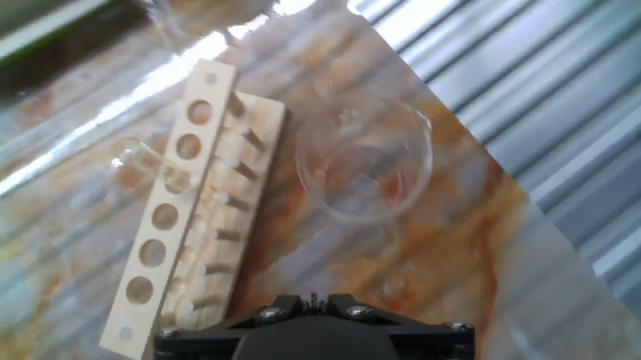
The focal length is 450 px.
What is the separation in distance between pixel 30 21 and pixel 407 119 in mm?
408

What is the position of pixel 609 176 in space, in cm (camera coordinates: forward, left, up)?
(41.3, -26.0, 0.0)

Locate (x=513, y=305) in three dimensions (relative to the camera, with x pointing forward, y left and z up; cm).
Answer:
(40.0, -16.7, -11.4)

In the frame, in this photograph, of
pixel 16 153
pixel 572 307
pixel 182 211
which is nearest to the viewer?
pixel 182 211

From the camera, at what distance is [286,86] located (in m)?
0.451

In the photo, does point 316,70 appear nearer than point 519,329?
No

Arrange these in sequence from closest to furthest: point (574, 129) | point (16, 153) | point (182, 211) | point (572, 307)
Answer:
point (182, 211) → point (572, 307) → point (574, 129) → point (16, 153)

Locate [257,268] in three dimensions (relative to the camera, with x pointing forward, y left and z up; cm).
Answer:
(42.4, 6.2, -8.7)

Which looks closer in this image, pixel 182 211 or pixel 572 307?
pixel 182 211

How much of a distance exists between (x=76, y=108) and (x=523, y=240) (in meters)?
0.454

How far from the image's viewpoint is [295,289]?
1.369ft

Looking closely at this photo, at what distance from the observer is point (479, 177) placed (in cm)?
42.2

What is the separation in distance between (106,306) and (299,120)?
255 mm

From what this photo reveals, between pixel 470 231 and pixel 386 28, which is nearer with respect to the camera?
pixel 470 231

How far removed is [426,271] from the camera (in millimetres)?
411

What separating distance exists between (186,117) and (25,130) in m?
0.220

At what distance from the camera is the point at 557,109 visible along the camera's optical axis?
428 millimetres

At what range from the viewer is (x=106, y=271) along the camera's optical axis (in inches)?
17.11

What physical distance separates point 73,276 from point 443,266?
34.9 cm

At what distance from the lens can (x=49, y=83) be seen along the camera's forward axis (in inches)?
18.59

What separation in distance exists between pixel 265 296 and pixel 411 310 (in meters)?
0.133

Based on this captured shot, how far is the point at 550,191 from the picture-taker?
41.5 cm

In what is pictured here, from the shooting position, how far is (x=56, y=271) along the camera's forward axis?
43.8cm
